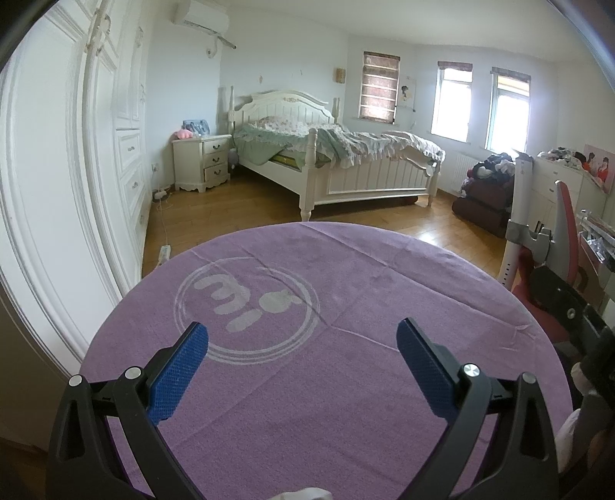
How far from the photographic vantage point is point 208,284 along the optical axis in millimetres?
256

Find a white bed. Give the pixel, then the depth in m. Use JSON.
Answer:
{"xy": [338, 169], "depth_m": 1.682}

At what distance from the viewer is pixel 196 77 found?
2102mm

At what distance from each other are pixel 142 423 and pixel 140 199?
1.689 meters

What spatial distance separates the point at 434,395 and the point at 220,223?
71.86 inches

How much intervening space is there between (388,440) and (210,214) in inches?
77.81

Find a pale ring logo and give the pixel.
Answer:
(247, 307)

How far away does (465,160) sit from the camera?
2713 millimetres

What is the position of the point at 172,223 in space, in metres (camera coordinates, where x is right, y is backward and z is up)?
(-1.048, -1.695, 0.275)

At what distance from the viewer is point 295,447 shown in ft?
0.400

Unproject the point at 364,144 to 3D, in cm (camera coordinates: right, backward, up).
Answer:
(48.6, -164.1, 87.3)

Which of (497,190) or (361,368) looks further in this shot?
(497,190)

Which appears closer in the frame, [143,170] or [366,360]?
[366,360]

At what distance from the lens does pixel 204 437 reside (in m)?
0.118

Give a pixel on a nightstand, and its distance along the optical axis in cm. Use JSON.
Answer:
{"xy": [201, 163], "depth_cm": 224.4}

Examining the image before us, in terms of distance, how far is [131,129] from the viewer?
97.1 cm

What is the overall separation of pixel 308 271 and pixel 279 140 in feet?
6.781

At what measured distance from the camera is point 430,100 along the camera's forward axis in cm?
291.9

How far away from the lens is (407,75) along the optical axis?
302.0 centimetres

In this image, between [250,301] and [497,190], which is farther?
[497,190]

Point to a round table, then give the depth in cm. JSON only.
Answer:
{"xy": [384, 277], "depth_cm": 30.1}
